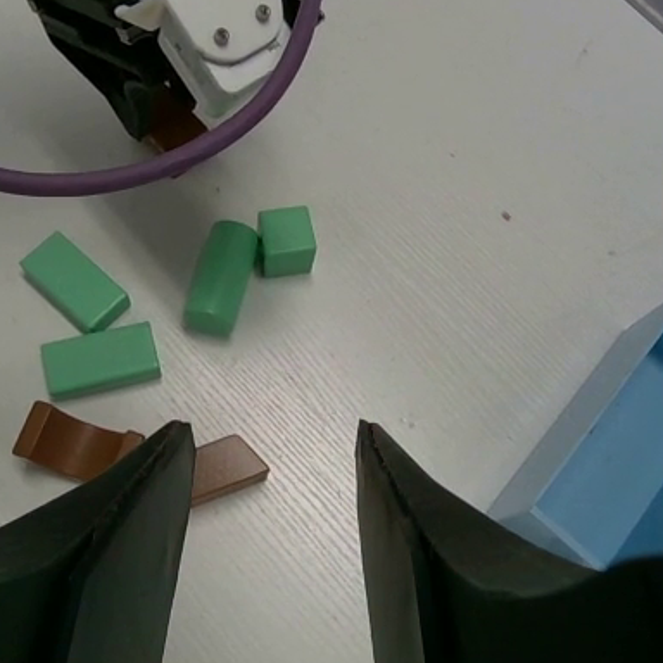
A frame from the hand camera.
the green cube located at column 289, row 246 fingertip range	0.249 m
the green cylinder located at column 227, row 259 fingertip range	0.246 m
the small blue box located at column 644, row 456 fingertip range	0.323 m
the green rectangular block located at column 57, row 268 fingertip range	0.276 m
